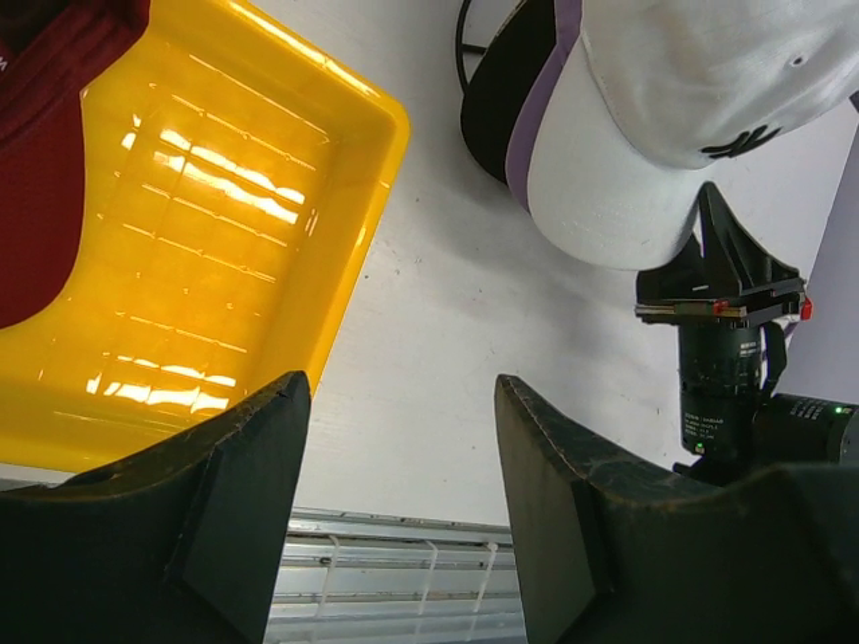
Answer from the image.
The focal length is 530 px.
To come in line with the gripper, should the dark red cap seen at (x=58, y=43) be moved right or left in this photo?

right

Suppose the gripper slides to the right. Is it moving away from the yellow tray seen at (x=243, y=154)?

yes

Please state whether the dark red cap seen at (x=58, y=43) is down or up from the yellow tray seen at (x=243, y=154) in the image frame.

up

